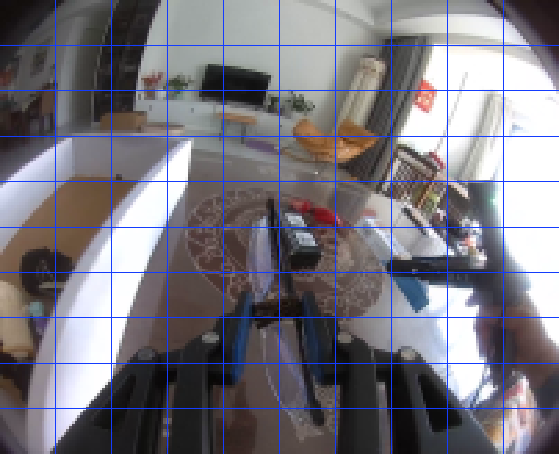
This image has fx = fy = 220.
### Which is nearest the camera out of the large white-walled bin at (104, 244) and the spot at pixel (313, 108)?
The large white-walled bin at (104, 244)

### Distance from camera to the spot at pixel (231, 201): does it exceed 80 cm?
No

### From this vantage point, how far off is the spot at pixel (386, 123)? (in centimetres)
204.1 cm

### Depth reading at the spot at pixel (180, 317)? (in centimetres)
21.7 cm

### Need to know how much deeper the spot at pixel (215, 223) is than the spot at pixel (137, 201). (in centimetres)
16.4 cm

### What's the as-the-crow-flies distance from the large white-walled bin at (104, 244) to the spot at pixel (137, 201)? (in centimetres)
7.4 cm

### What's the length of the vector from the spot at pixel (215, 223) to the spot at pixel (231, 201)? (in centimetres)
8.7 cm

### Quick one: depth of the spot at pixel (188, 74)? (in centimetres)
205.3 cm

